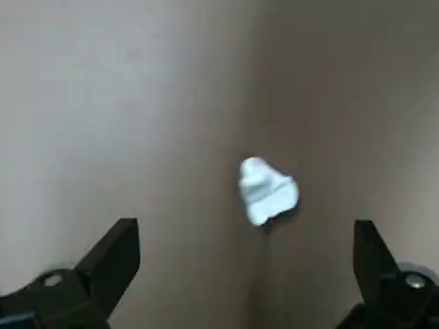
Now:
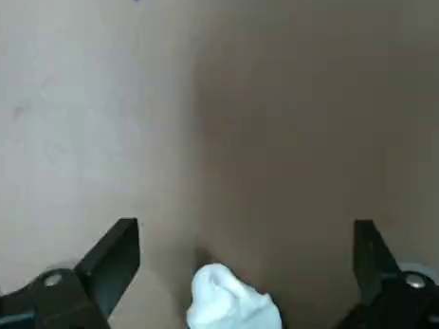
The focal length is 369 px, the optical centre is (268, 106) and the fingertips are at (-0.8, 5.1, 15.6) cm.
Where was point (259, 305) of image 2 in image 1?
[283, 181]
